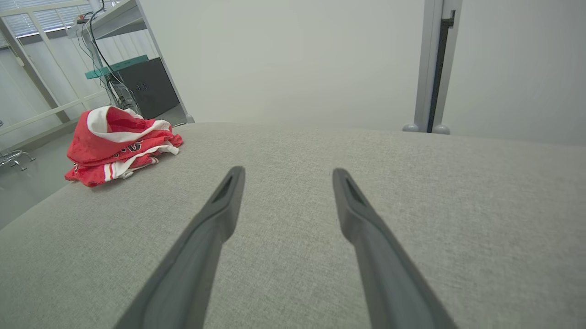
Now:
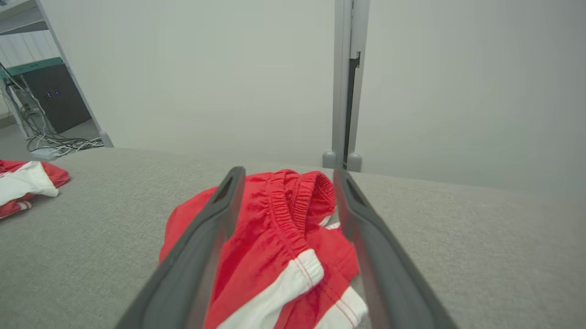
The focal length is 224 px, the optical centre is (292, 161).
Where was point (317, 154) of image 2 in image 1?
[399, 125]
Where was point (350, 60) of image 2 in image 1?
[442, 21]
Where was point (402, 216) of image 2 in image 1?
[529, 169]
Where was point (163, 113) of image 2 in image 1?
[242, 94]
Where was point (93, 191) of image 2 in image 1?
[206, 150]
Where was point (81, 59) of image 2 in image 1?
[172, 49]
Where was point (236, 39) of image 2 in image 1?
[316, 13]
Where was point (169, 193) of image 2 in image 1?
[273, 150]
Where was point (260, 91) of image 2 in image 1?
[338, 65]
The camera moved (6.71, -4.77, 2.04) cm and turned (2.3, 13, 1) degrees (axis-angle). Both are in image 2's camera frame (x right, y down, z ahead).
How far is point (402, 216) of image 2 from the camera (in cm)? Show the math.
Same point in image 1: (529, 169)
Lens distortion: too large to triangulate
Estimated depth: about 25.5 cm
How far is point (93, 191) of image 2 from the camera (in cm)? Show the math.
Same point in image 1: (206, 150)
Lens distortion: too large to triangulate
Estimated depth: about 33.3 cm
